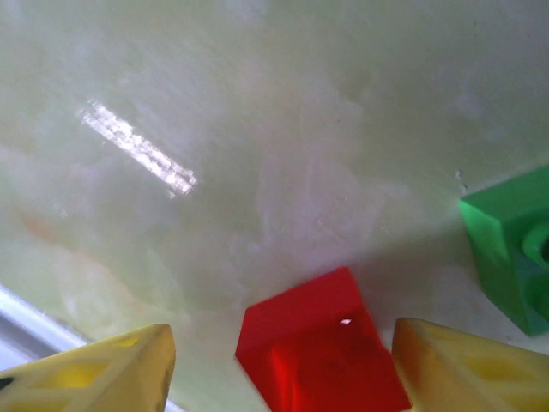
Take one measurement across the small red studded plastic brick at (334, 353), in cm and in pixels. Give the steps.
Physical span ≈ 3.2 cm
Edge pixels: (257, 389), (378, 334)
Span in pixels = √((378 - 257)² + (389 - 334)²) = 133 px
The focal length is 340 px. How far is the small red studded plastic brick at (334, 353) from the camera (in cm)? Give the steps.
Depth = focal length × physical span / span in pixels = 340 × 3.2 / 133 = 8.2 cm
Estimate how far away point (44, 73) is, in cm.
8.3
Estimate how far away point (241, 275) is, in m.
0.097
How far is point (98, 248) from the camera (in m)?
0.096
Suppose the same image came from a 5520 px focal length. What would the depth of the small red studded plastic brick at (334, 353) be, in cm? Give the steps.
Depth = focal length × physical span / span in pixels = 5520 × 3.2 / 133 = 132.8 cm
